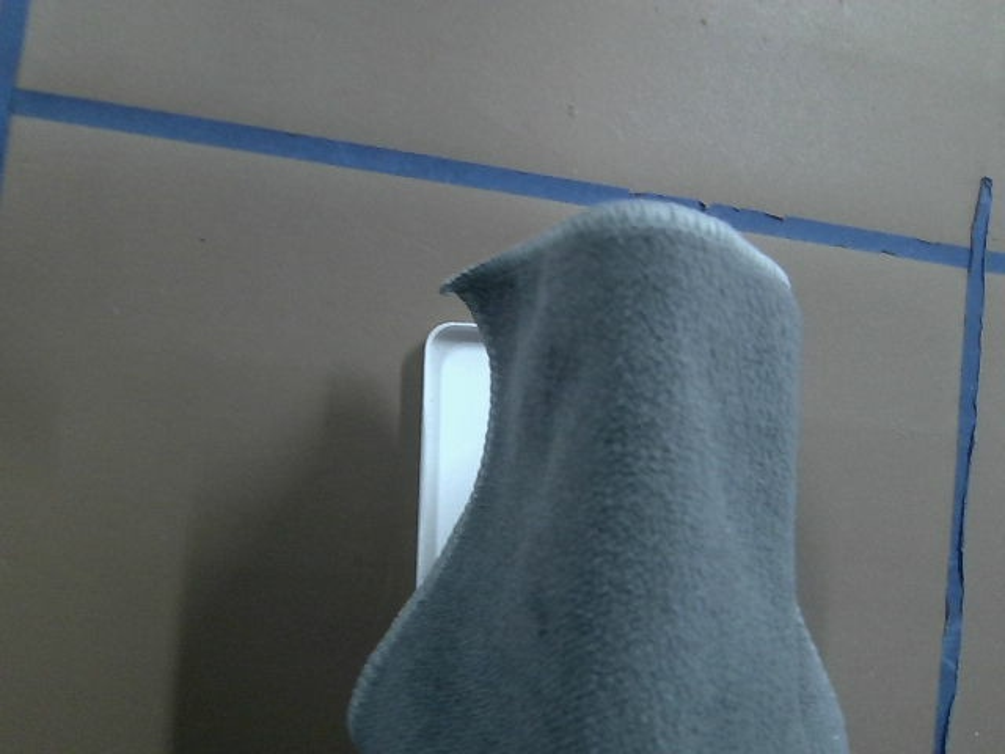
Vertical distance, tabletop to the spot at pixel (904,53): 0.0 cm
